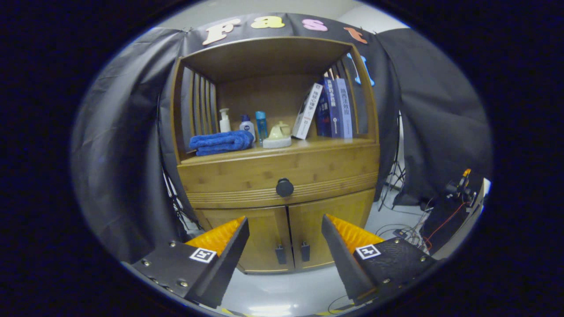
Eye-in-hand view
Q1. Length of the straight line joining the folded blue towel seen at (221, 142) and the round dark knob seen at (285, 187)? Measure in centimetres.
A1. The real-world distance between the folded blue towel seen at (221, 142) and the round dark knob seen at (285, 187) is approximately 21.2 cm.

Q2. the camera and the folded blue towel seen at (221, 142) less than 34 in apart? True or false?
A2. True.

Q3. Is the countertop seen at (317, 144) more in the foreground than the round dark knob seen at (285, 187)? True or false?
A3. False.

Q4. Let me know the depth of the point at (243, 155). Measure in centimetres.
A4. From the viewpoint of this photo, the point at (243, 155) is 31.8 cm away.

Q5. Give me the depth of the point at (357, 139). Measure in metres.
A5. From the viewpoint of this photo, the point at (357, 139) is 0.383 m away.

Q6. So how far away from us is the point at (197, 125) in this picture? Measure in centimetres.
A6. The distance between the lens and the point at (197, 125) is 40.8 cm.

